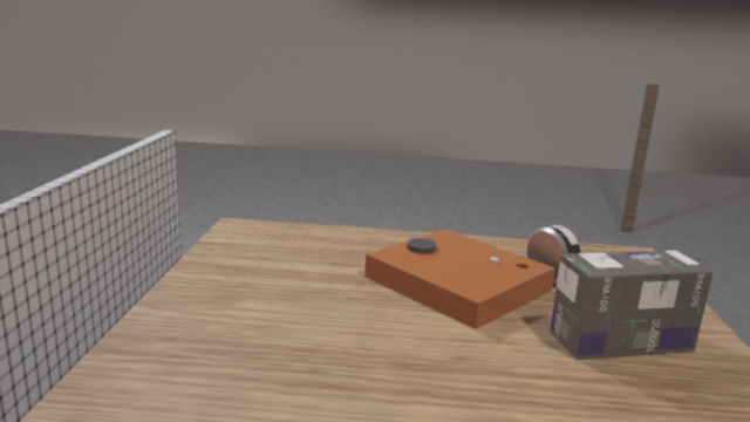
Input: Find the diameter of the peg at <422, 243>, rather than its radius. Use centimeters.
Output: 4
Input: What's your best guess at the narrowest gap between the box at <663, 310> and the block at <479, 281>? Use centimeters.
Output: 6
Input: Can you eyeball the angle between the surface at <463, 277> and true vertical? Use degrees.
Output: 90
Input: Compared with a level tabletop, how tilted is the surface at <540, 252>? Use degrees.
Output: 90
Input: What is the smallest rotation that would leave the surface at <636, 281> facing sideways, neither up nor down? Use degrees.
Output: 1
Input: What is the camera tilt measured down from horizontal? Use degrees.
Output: 18
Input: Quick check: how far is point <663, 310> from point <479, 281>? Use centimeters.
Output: 23
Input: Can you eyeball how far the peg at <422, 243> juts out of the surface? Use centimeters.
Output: 1
